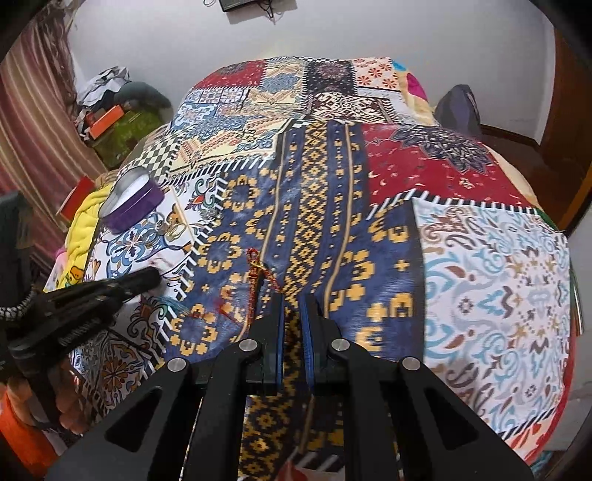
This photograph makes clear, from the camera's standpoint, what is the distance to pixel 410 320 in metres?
0.088

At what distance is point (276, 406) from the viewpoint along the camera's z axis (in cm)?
10.4

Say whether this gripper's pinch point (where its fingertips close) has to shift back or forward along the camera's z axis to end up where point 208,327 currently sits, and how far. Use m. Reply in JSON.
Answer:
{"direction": "forward", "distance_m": 0.024}

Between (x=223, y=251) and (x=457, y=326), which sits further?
(x=223, y=251)

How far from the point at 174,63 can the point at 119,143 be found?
681 millimetres

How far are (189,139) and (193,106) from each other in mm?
373

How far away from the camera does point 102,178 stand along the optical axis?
0.793m

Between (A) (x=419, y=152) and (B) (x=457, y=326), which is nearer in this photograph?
(B) (x=457, y=326)

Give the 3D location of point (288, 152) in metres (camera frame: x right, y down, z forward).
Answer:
(-0.001, -0.097, 0.227)

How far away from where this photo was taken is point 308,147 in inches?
8.71

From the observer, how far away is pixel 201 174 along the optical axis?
0.822 ft

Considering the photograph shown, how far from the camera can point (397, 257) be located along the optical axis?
10.6 cm

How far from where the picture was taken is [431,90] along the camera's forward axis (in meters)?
0.980

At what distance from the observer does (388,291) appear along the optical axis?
98 mm

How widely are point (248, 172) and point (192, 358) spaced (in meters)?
0.182

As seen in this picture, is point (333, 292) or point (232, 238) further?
point (232, 238)

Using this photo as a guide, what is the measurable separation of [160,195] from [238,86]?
1.710 feet

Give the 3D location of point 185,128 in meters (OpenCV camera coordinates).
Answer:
(-0.184, -0.209, 0.343)

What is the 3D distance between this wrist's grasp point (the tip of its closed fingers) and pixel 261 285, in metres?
0.047

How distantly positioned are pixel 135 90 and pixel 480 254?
1848 mm

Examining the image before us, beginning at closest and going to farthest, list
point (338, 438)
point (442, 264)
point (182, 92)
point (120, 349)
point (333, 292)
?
point (338, 438) < point (442, 264) < point (333, 292) < point (120, 349) < point (182, 92)

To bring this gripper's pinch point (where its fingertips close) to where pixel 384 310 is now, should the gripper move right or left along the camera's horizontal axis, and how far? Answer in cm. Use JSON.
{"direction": "right", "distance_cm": 4.3}

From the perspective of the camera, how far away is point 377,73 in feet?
1.577

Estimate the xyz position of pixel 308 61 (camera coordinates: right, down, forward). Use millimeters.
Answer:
(64, -592, 565)

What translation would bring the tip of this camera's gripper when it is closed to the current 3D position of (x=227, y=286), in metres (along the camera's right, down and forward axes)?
(-0.048, -0.004, 0.042)

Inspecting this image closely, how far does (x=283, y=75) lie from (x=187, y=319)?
69.1 centimetres

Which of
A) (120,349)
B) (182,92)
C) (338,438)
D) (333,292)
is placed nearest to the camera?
(338,438)
